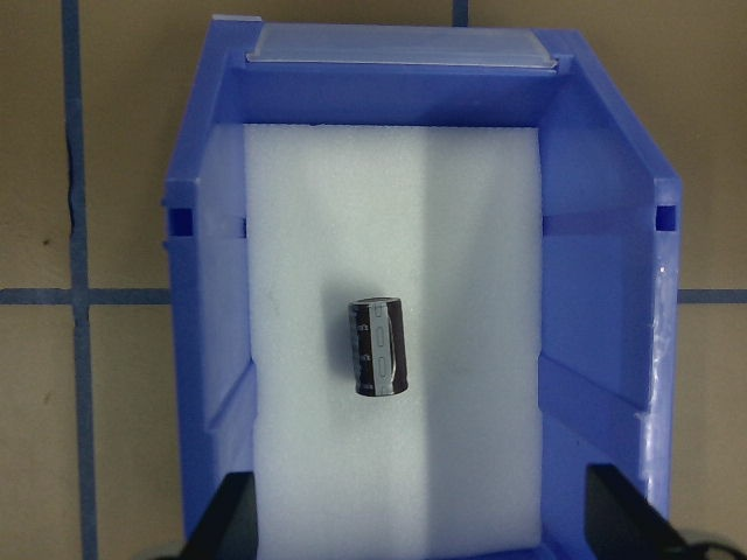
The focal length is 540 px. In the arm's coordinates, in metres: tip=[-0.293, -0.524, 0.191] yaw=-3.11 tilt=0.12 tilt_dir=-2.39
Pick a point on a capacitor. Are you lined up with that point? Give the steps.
Capacitor: pixel (377, 329)
Spot straight below the gripper: (376, 380)
Offset right in the picture ~ 0.002 m
Offset up in the picture ~ 0.029 m
Picture right, in the arm's axes = (cos(yaw), sin(yaw)) = (cos(-3.11), sin(-3.11)) = (-1.000, -0.032)
Picture up, in the arm's axes = (-sin(yaw), cos(yaw)) = (0.032, -1.000)
Move = offset right * picture right + offset up * picture up = 0.002 * (-1.000, -0.032) + 0.029 * (0.032, -1.000) = (-0.001, -0.029) m
Target = tip + move = (-0.293, -0.524) + (-0.001, -0.029) = (-0.294, -0.553) m
Distance to move = sqrt((-0.001)**2 + (-0.029)**2) = 0.029 m
Lined up (within 0.02 m)? 0.029 >= 0.02, so no
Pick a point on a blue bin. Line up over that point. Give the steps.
Blue bin: pixel (611, 187)
Spot straight below the gripper: (376, 380)
Offset right in the picture ~ 0.117 m
Offset up in the picture ~ 0.102 m
Picture right, in the arm's axes = (cos(yaw), sin(yaw)) = (cos(-3.11), sin(-3.11)) = (-1.000, -0.032)
Picture up, in the arm's axes = (-sin(yaw), cos(yaw)) = (0.032, -1.000)
Move = offset right * picture right + offset up * picture up = 0.117 * (-1.000, -0.032) + 0.102 * (0.032, -1.000) = (-0.114, -0.106) m
Target = tip + move = (-0.293, -0.524) + (-0.114, -0.106) = (-0.407, -0.630) m
Distance to move = sqrt((-0.114)**2 + (-0.106)**2) = 0.156 m
Lined up before moving (within 0.02 m)? 0.156 >= 0.02, so no
